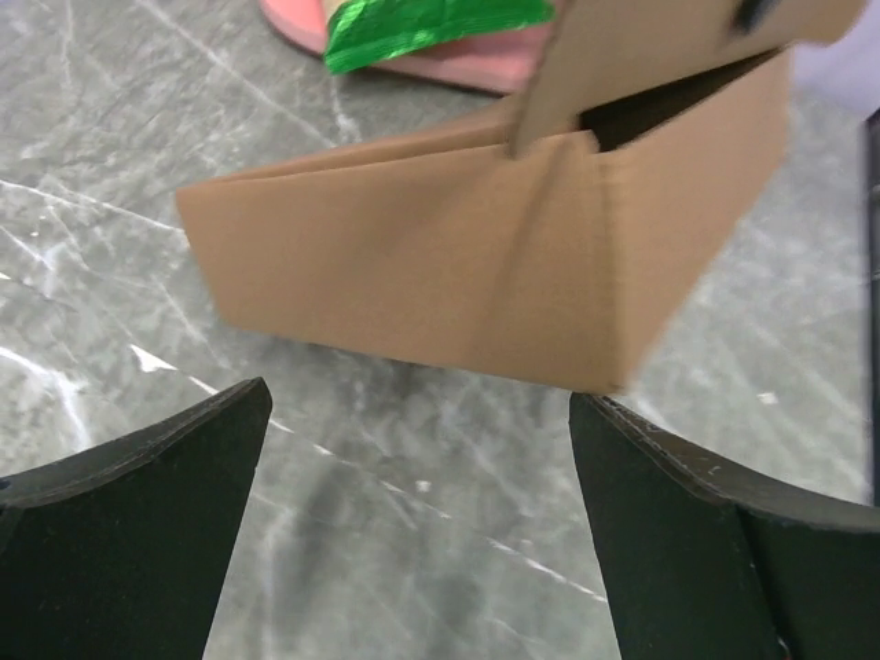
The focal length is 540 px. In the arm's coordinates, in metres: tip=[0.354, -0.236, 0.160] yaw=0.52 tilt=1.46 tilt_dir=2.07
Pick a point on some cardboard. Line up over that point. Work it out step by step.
Cardboard: pixel (524, 239)
Spot straight below the gripper: (378, 523)
Offset right in the image ~ 0.019 m
Offset up in the image ~ 0.021 m
Image right, in the arm's axes = (cos(yaw), sin(yaw)) = (cos(0.52), sin(0.52)) = (0.868, 0.497)
Image up, in the arm's axes = (-sin(yaw), cos(yaw)) = (-0.497, 0.868)
Move = offset right * image right + offset up * image up = 0.019 * (0.868, 0.497) + 0.021 * (-0.497, 0.868) = (0.006, 0.028) m
New position = tip + move = (0.354, -0.236) + (0.006, 0.028) = (0.360, -0.208) m
Distance to move = sqrt(0.006**2 + 0.028**2) = 0.029 m
Lined up already (within 0.02 m)? 0.029 >= 0.02, so no
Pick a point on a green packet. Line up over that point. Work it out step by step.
Green packet: pixel (367, 30)
Spot straight below the gripper: (378, 523)
Offset right in the image ~ -0.036 m
Offset up in the image ~ 0.325 m
Image right, in the arm's axes = (cos(yaw), sin(yaw)) = (cos(0.52), sin(0.52)) = (0.868, 0.497)
Image up, in the arm's axes = (-sin(yaw), cos(yaw)) = (-0.497, 0.868)
Move = offset right * image right + offset up * image up = -0.036 * (0.868, 0.497) + 0.325 * (-0.497, 0.868) = (-0.193, 0.264) m
New position = tip + move = (0.354, -0.236) + (-0.193, 0.264) = (0.161, 0.028) m
Distance to move = sqrt((-0.193)**2 + 0.264**2) = 0.327 m
Lined up already (within 0.02 m)? 0.327 >= 0.02, so no
